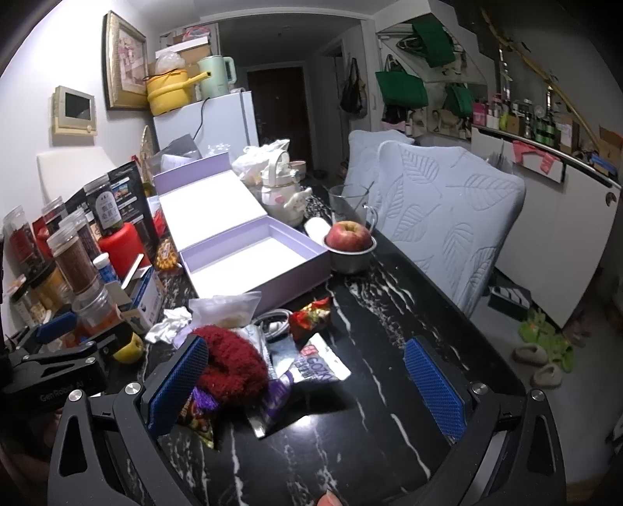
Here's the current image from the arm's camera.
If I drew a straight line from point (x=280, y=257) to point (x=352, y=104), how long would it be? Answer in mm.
2163 mm
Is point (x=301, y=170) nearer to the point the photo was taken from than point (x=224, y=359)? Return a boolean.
False
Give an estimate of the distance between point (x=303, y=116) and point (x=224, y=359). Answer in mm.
4087 mm
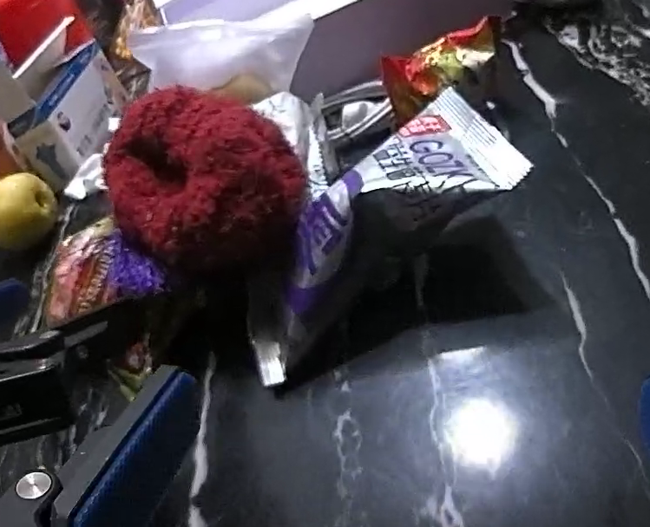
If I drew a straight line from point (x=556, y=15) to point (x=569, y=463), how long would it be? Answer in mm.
300 mm
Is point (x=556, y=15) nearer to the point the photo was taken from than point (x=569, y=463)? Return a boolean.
False
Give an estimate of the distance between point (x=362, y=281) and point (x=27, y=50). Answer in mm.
401 mm
